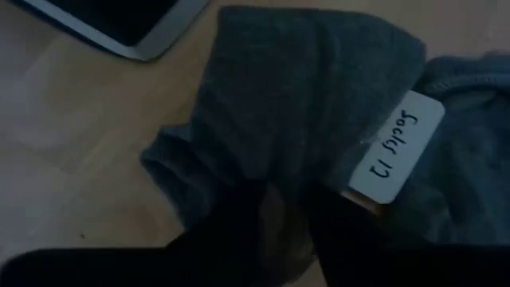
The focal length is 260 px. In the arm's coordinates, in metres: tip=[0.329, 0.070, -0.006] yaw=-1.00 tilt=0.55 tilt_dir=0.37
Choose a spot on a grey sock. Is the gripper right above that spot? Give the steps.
Grey sock: at (310, 95)
Going straight down, the gripper lands at: (280, 191)
Error right in the picture ≈ 0.012 m
Error up in the picture ≈ 0.039 m
Picture right, in the arm's axes = (cos(yaw), sin(yaw)) = (cos(-1.00), sin(-1.00)) = (0.540, -0.841)
Picture up, in the arm's axes = (-sin(yaw), cos(yaw)) = (0.841, 0.540)
Move = error right * picture right + error up * picture up = 0.012 * (0.540, -0.841) + 0.039 * (0.841, 0.540) = (0.039, 0.011) m
Target = tip + move = (0.329, 0.070) + (0.039, 0.011) = (0.368, 0.081) m
Length of the move = sqrt(0.039^2 + 0.011^2) = 0.041 m
Lined up (within 0.02 m)? 0.041 >= 0.02, so no
